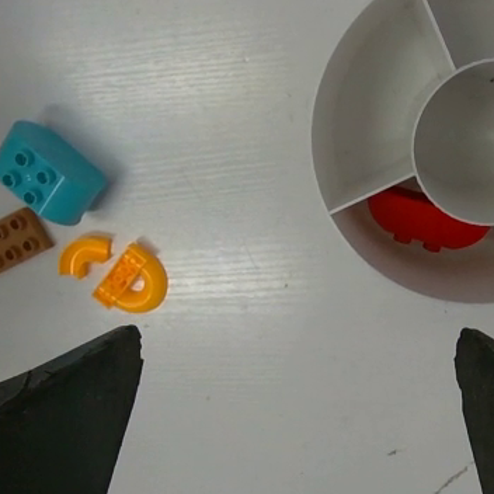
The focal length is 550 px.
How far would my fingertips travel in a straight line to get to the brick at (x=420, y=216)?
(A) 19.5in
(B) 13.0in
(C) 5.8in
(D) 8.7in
C
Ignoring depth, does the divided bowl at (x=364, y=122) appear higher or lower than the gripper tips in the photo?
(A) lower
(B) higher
B
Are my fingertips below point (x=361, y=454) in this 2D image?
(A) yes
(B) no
B
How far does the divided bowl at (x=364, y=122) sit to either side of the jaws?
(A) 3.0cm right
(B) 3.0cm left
A
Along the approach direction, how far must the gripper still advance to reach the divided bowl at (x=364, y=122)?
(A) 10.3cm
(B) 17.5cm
B
